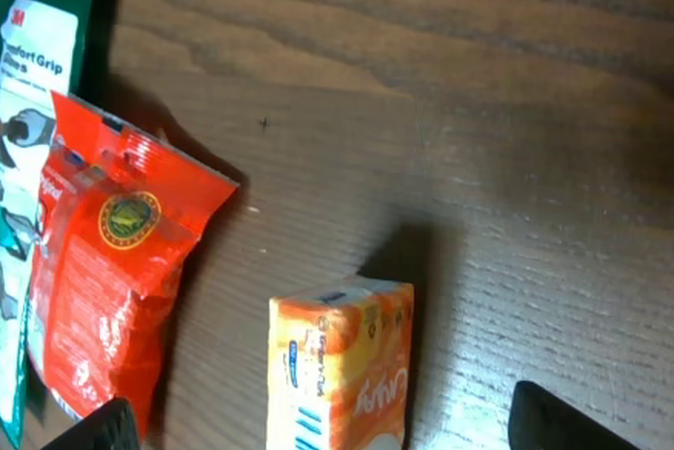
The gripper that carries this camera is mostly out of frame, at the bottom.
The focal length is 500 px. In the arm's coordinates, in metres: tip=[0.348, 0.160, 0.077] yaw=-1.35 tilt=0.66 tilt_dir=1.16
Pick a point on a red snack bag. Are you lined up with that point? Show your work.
Red snack bag: pixel (133, 198)
Spot straight below the gripper: (451, 340)
Gap right in the image ≈ -0.134 m
Gap up in the image ≈ 0.051 m
Image right, in the arm's axes = (cos(yaw), sin(yaw)) = (cos(-1.35), sin(-1.35)) = (0.219, -0.976)
Image up, in the arm's axes = (-sin(yaw), cos(yaw)) = (0.976, 0.219)
Move = gap right * image right + gap up * image up = -0.134 * (0.219, -0.976) + 0.051 * (0.976, 0.219) = (0.020, 0.142) m
Target = tip + move = (0.348, 0.160) + (0.020, 0.142) = (0.368, 0.302) m
Distance to move = sqrt(0.020^2 + 0.142^2) = 0.143 m
Lined up (within 0.02 m)? 0.143 >= 0.02, so no
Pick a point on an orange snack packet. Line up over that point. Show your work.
Orange snack packet: pixel (340, 324)
Spot straight below the gripper: (451, 340)
Gap right in the image ≈ -0.015 m
Gap up in the image ≈ 0.013 m
Image right, in the arm's axes = (cos(yaw), sin(yaw)) = (cos(-1.35), sin(-1.35)) = (0.219, -0.976)
Image up, in the arm's axes = (-sin(yaw), cos(yaw)) = (0.976, 0.219)
Move = gap right * image right + gap up * image up = -0.015 * (0.219, -0.976) + 0.013 * (0.976, 0.219) = (0.009, 0.017) m
Target = tip + move = (0.348, 0.160) + (0.009, 0.017) = (0.357, 0.177) m
Distance to move = sqrt(0.009^2 + 0.017^2) = 0.019 m
Lined up before the move (within 0.02 m)? 0.019 < 0.02, so yes
